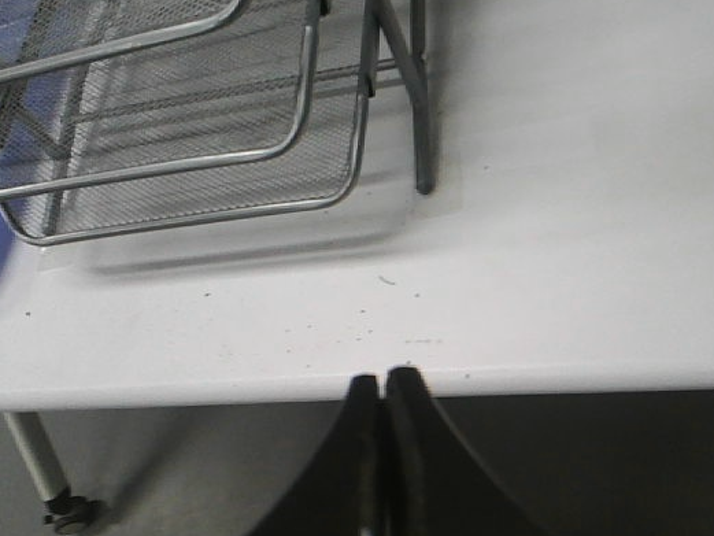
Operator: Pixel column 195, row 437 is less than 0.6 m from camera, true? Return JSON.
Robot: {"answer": false}
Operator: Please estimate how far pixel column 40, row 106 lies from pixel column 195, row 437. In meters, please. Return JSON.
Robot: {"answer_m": 0.890}
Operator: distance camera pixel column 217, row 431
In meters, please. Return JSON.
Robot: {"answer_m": 1.264}
